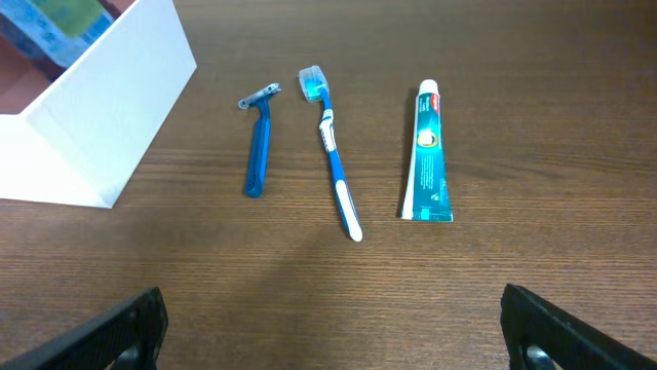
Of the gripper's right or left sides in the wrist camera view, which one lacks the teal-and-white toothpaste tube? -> left
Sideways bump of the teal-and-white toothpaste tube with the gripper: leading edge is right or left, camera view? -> right
